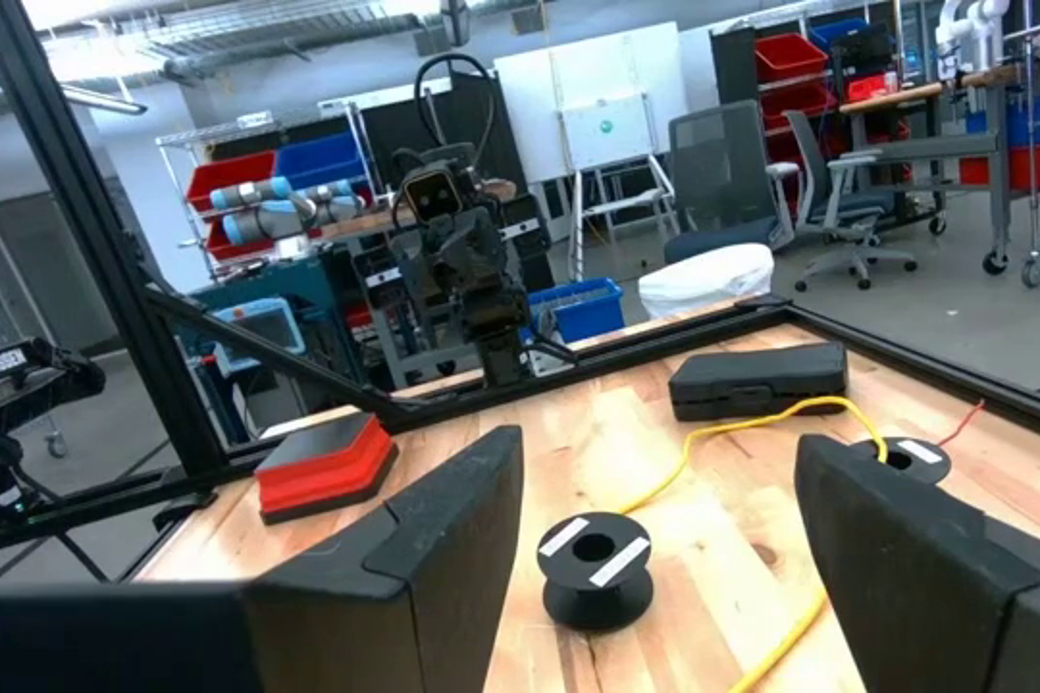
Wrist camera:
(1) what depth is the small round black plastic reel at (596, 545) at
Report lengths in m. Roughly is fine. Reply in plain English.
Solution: The small round black plastic reel at (596, 545) is at a depth of 0.38 m.
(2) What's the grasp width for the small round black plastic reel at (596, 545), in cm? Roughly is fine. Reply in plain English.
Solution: The physical width of the small round black plastic reel at (596, 545) comes out to 6 cm.
